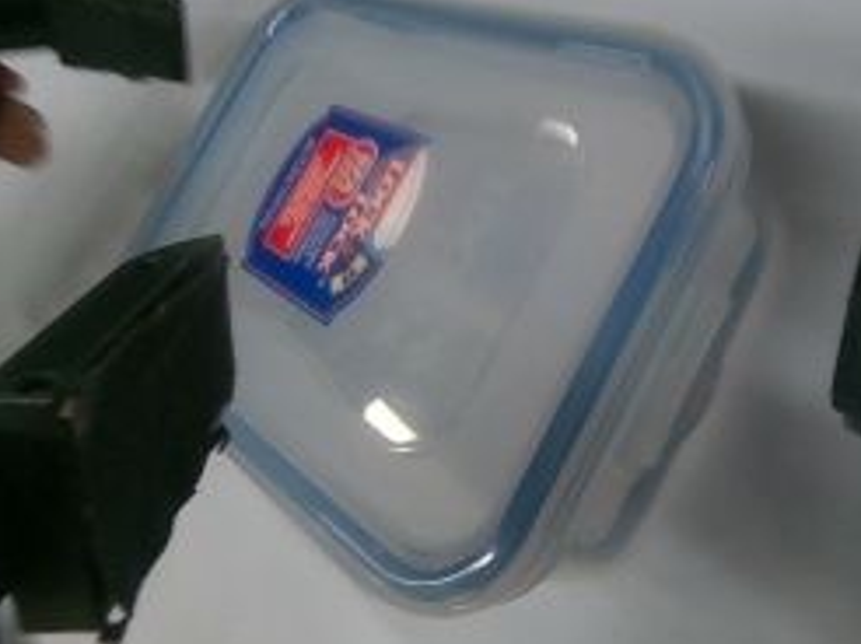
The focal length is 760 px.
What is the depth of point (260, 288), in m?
0.143
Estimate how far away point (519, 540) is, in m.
0.100
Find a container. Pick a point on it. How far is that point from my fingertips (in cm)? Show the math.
Where the fingertips would meet: at (517, 288), depth ~ 11.2 cm
Container: at (467, 169), depth ~ 12.6 cm
Ahead = object depth - fingertip depth = 12.6 - 11.2 = 1.4 cm
Right of the fingertips ~ -0.7 cm
Down from the fingertips ~ -1.9 cm
Total distance = sqrt(ahead**2 + right**2 + down**2) = sqrt(1.4**2 + (-0.7)**2 + (-1.9)**2) = 2.5 cm
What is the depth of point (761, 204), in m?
0.148
